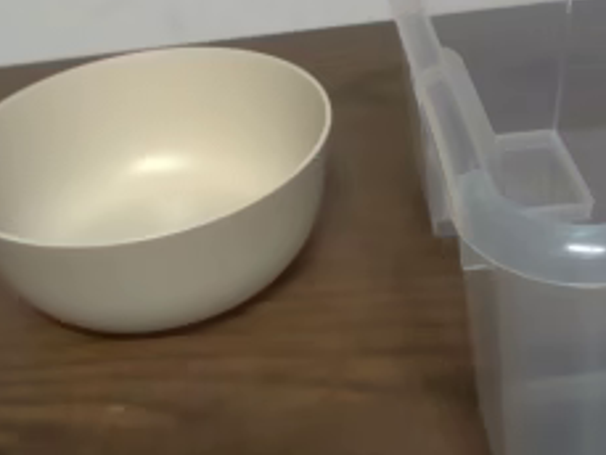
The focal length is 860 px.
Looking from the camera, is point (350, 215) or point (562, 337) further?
point (350, 215)

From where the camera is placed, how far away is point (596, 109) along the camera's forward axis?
0.433 meters

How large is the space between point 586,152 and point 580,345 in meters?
0.256

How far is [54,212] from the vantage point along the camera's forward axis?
0.404 m

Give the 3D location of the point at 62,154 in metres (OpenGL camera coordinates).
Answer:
(-0.115, 0.035, -0.411)

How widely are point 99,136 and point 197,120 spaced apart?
48mm

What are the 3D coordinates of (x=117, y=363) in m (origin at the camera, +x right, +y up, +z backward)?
(-0.073, -0.053, -0.344)

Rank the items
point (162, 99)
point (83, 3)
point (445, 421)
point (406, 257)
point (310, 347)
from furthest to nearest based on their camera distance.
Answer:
point (83, 3)
point (162, 99)
point (406, 257)
point (310, 347)
point (445, 421)

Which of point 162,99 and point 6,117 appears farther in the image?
point 162,99

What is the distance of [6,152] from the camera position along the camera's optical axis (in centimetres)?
38.4

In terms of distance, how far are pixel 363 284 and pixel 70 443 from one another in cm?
13.3

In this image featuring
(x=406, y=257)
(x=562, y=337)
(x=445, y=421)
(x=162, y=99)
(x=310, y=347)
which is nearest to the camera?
(x=562, y=337)

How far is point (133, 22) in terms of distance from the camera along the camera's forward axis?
1.929 feet

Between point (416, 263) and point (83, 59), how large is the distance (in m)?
0.331

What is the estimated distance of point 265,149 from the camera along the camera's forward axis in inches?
16.00

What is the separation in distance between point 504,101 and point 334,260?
124 mm

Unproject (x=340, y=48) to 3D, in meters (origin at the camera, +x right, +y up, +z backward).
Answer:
(0.025, 0.119, -0.566)

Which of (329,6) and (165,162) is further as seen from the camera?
(329,6)

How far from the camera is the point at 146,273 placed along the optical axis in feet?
1.040

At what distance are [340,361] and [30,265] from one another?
4.77 inches

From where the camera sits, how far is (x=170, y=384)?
0.332 metres

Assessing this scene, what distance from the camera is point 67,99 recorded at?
0.410 m

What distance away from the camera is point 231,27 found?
59.1cm
